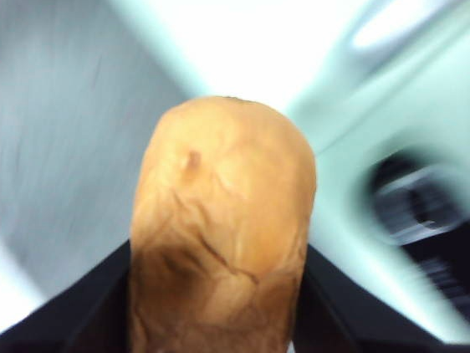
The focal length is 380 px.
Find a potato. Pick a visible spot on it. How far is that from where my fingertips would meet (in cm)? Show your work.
Where the fingertips would meet: pixel (212, 241), depth ≈ 12.3 cm
Potato: pixel (223, 227), depth ≈ 8.4 cm
Forward = object depth - fingertip depth = 8.4 - 12.3 = -3.9 cm
Right of the fingertips ≈ 0.2 cm
Down from the fingertips ≈ -1.2 cm
Total distance = √(forward² + right² + down²) = √((-3.9)² + 0.2² + (-1.2)²) = 4.1 cm
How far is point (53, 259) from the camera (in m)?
0.303
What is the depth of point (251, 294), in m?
0.083
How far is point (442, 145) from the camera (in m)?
0.201
